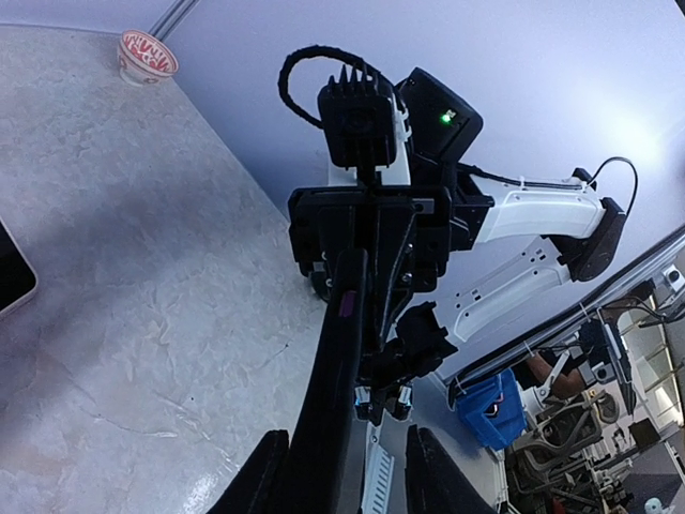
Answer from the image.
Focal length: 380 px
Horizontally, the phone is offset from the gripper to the left.
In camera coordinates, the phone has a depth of 8.5 inches.
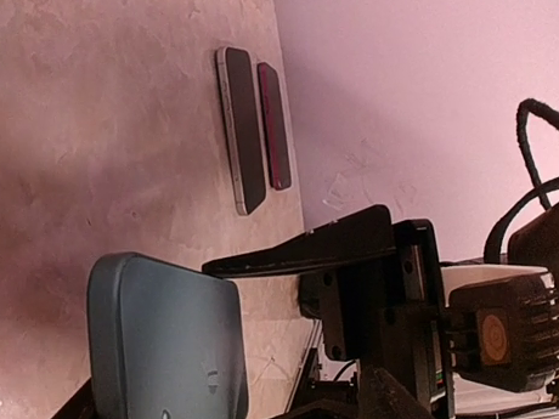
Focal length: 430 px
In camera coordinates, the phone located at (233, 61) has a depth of 14.3 inches.
